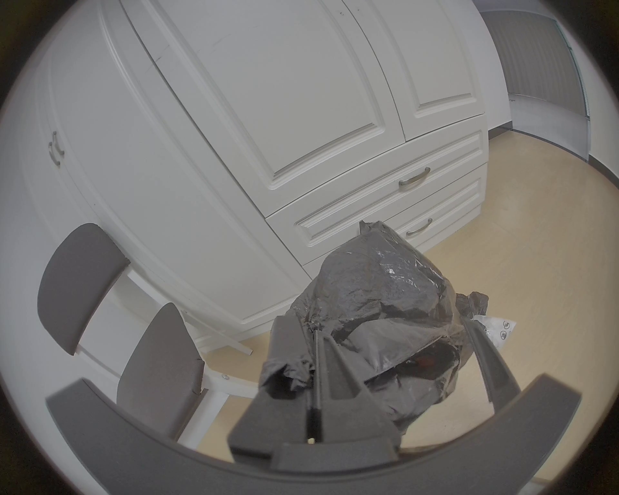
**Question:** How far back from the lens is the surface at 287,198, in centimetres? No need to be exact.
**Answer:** 37 cm

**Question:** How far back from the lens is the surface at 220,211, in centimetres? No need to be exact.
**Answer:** 35 cm

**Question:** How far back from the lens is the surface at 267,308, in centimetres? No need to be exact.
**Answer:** 58 cm

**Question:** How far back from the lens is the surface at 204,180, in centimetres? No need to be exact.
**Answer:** 30 cm

